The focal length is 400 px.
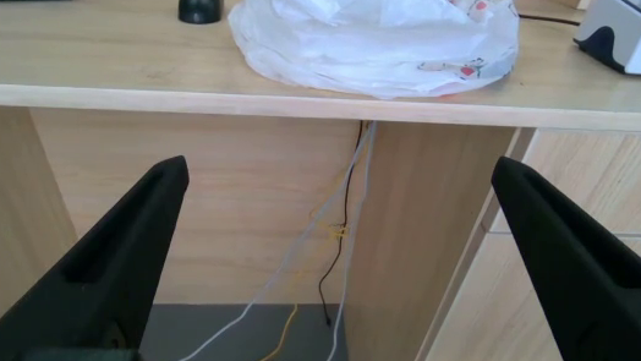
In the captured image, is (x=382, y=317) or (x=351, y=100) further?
(x=382, y=317)

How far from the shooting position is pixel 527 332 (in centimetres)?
58.6

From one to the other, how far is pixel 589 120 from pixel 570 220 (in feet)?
1.052

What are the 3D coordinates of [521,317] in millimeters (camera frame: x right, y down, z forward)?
(284, 195, 563)

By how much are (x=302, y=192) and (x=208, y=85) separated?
68.8 centimetres

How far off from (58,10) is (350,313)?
982 millimetres

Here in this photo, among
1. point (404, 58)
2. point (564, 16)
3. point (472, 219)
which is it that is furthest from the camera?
point (564, 16)

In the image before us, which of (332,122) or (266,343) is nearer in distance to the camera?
(332,122)

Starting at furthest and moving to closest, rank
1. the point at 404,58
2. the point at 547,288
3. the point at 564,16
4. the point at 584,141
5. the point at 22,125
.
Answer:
the point at 22,125 > the point at 564,16 > the point at 584,141 > the point at 404,58 > the point at 547,288

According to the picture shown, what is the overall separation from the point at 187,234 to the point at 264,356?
42.3 centimetres

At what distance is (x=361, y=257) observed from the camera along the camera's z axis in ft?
3.321

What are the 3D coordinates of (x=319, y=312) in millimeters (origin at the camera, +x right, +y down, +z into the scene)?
(-4, 418, 1249)

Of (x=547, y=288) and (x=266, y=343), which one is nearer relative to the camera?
(x=547, y=288)

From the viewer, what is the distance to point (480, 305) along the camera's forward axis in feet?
1.766

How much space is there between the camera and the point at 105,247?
8.9 centimetres

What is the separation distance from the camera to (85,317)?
70 mm

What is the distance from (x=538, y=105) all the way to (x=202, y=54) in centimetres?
32.1

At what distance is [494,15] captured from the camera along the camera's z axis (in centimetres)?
37.8

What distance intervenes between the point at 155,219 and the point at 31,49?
0.390m

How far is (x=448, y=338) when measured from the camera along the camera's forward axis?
0.577 m

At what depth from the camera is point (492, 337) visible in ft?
1.919

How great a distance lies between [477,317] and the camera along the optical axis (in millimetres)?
553

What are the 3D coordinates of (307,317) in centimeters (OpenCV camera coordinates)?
(-4.2, 43.0, 123.8)
